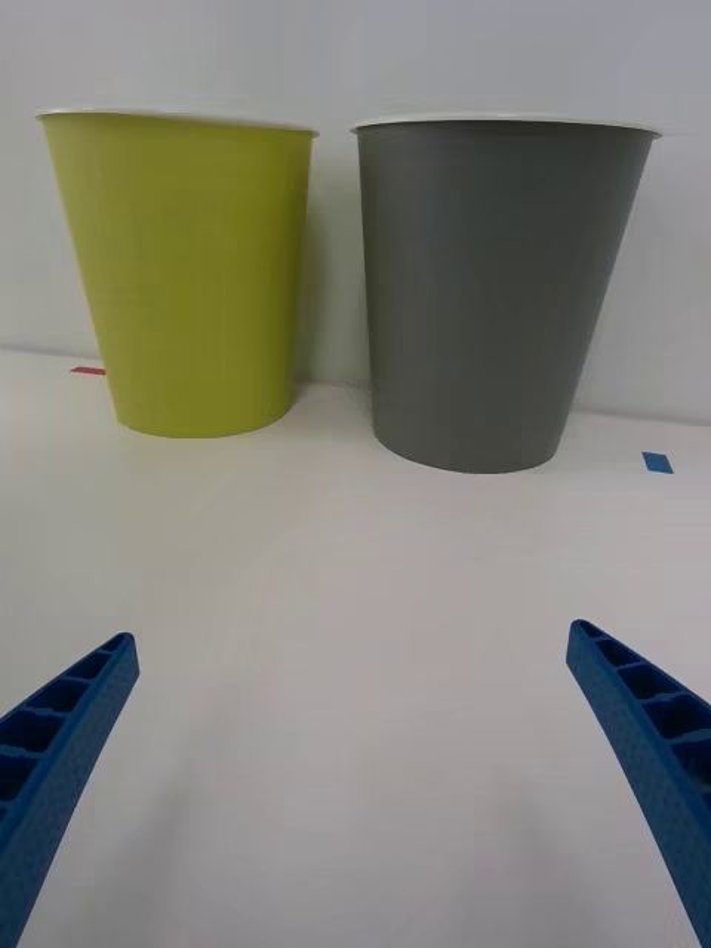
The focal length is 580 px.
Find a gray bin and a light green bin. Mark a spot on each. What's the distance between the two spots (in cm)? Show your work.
Gray bin: pixel (488, 277), depth ≈ 36.5 cm
Light green bin: pixel (191, 264), depth ≈ 40.6 cm
Difference in the image plane ≈ 20.0 cm
Depth difference = 40.6 - 36.5 = 4.1 cm
Straight-line distance = √(difference in the image plane² + depth difference²) = √(20.0² + 4.1²) = 20.4 cm
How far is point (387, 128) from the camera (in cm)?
34.8
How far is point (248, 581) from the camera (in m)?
0.311
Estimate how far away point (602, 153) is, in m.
0.331
